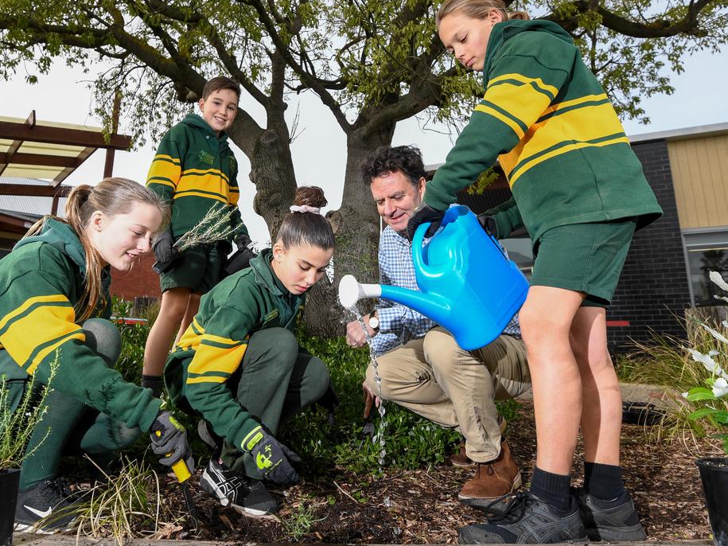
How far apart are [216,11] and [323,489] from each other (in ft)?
17.3

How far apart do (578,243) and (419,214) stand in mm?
504

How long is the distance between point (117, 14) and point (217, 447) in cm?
598

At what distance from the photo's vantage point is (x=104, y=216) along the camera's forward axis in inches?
74.3

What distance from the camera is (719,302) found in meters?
9.16

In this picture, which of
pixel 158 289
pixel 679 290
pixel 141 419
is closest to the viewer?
pixel 141 419

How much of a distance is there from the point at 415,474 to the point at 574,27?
5.86 metres

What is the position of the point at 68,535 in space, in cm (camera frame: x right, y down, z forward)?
(-84, 75, 152)

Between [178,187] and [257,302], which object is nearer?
[257,302]

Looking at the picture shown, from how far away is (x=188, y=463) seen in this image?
63.2 inches

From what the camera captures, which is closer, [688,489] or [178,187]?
[688,489]

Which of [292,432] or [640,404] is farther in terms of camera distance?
[640,404]

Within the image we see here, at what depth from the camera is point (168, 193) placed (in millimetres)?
3247

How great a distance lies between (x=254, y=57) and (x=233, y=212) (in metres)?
4.70

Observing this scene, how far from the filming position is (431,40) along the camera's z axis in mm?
5341

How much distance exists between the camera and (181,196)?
3.35 meters

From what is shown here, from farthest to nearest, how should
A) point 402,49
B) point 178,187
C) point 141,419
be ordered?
point 402,49 → point 178,187 → point 141,419

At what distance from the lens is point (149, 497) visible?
182cm

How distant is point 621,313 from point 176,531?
951 centimetres

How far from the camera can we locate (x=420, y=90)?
19.8 ft

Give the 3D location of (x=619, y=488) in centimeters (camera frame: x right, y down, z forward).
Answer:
(80, 68, 183)

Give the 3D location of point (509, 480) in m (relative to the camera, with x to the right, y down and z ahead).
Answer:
(0.55, 0.79, 2.18)

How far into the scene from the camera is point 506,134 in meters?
1.79
